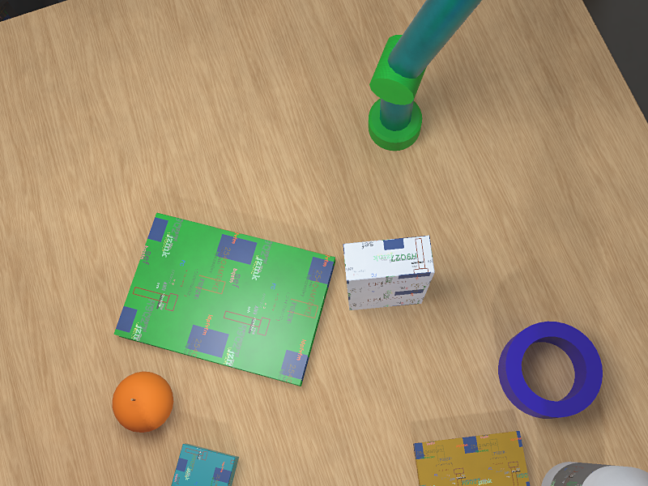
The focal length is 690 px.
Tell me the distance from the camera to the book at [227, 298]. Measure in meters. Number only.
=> 0.889
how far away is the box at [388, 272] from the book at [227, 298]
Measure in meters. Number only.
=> 0.251
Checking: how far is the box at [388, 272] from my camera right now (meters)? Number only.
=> 0.734
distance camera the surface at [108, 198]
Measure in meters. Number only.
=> 0.960
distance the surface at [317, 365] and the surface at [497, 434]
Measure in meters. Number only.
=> 0.234
